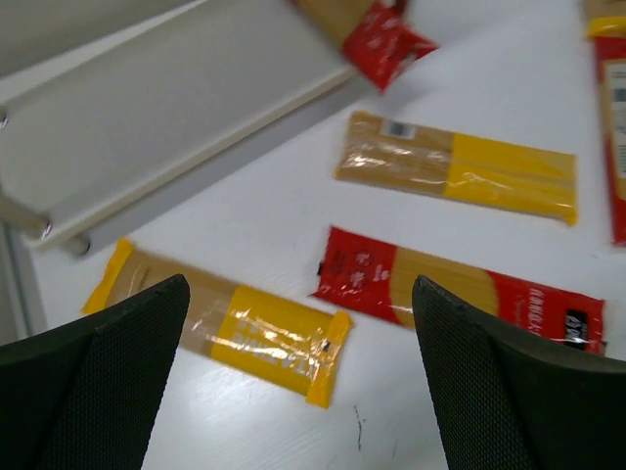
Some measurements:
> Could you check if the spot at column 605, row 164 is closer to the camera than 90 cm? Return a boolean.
True
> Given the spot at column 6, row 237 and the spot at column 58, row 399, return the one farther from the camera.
The spot at column 6, row 237
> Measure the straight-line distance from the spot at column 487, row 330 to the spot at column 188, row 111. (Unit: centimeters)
42.0 cm
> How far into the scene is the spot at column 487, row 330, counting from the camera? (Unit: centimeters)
9.1 cm
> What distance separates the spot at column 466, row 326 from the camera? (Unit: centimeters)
9.6 cm
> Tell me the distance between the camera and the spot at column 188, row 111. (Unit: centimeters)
43.1 cm
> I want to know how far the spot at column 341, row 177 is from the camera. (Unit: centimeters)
46.0 cm
